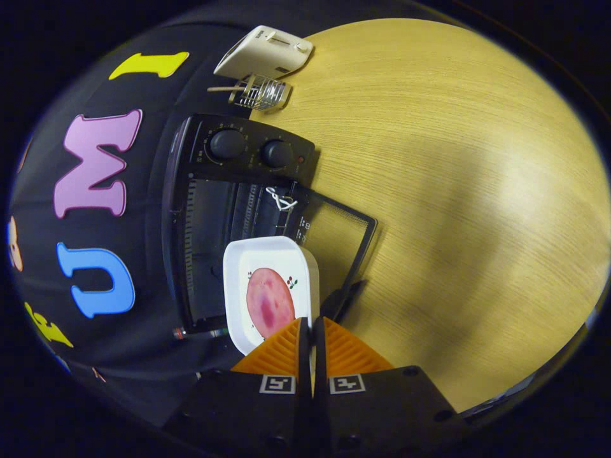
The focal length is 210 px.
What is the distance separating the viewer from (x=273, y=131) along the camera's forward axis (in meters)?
0.225

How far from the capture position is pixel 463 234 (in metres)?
0.155

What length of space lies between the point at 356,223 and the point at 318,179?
9.9cm

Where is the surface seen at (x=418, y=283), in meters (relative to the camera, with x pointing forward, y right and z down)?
(0.183, 0.117, 0.065)

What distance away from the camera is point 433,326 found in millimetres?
160

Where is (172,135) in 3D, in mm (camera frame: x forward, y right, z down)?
(471, -419, -334)

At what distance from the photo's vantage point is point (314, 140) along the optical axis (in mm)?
303

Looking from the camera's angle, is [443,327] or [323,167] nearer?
[443,327]

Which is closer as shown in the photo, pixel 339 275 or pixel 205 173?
pixel 205 173

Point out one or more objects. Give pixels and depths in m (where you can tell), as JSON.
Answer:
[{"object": "open black toaster oven", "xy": [233, 210]}, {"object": "wooden table", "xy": [463, 191], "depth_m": 0.157}, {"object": "white rectangular plate", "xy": [271, 289], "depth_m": 0.185}, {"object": "white toaster", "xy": [265, 54]}]

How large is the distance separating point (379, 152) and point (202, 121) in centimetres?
21.0

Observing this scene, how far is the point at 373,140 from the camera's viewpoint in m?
0.232

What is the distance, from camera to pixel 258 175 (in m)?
0.238

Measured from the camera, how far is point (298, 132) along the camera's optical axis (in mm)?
332

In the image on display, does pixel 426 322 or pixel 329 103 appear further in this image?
pixel 329 103

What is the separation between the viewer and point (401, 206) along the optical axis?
0.204 meters

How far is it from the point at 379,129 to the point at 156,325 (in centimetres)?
96.8
